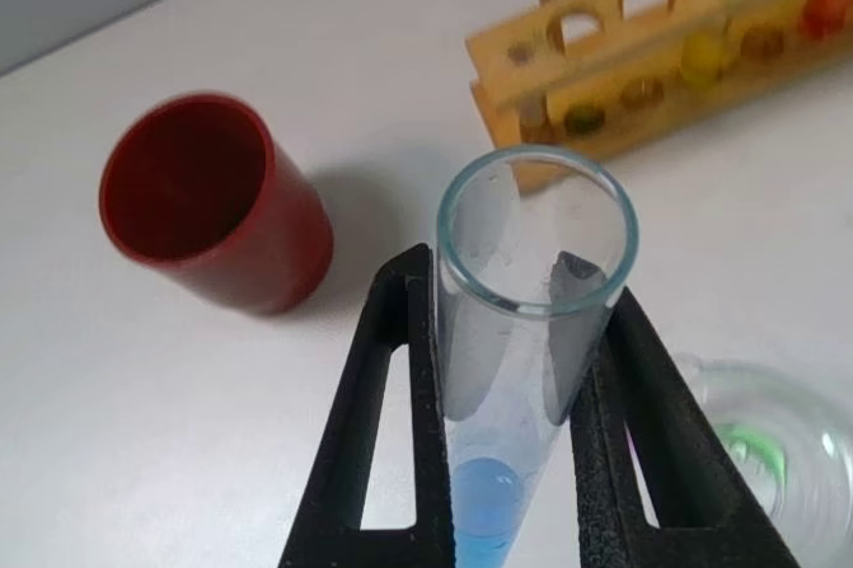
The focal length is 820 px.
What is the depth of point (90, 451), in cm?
42.4
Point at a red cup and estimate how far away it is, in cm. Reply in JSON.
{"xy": [210, 201], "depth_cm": 41.6}
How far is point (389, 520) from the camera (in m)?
0.370
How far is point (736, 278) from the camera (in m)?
0.370
